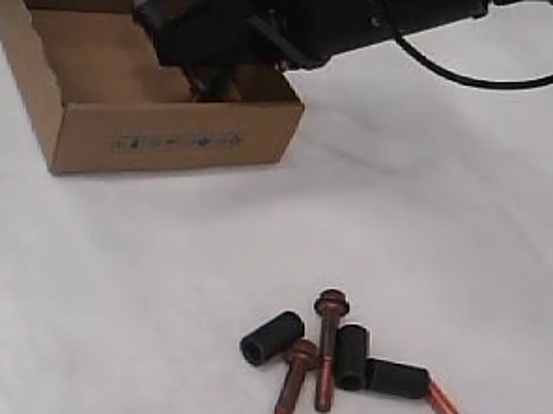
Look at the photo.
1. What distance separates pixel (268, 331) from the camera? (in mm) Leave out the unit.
472
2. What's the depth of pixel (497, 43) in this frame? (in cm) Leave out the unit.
76.8
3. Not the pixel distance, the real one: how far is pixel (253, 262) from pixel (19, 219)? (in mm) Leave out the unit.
127
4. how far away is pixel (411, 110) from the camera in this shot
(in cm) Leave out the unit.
66.8
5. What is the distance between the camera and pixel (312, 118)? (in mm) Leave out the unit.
626
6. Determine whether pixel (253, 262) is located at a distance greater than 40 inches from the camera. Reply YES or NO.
NO.
